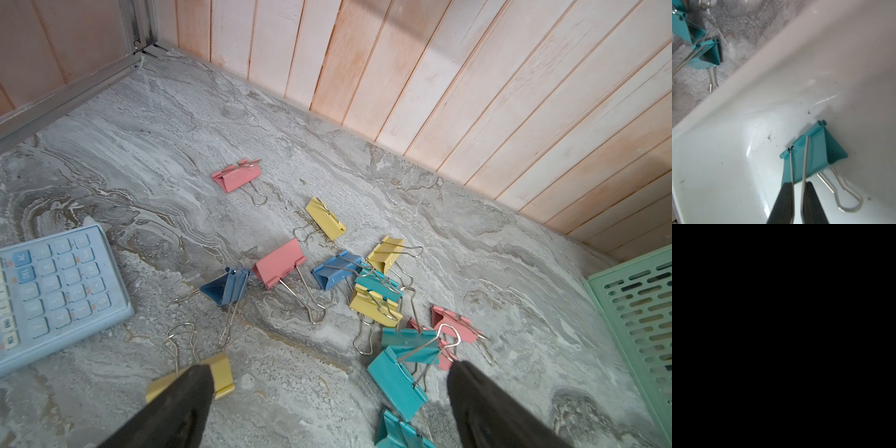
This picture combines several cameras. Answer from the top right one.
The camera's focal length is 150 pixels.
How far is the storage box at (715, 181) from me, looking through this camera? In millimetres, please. 135 millimetres
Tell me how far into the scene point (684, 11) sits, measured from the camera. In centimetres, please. 17.0 centimetres
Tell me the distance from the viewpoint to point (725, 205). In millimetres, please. 138 millimetres
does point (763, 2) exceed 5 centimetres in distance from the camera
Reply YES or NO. YES
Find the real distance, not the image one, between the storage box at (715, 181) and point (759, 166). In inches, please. 1.5 inches
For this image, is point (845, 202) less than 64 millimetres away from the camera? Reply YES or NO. NO
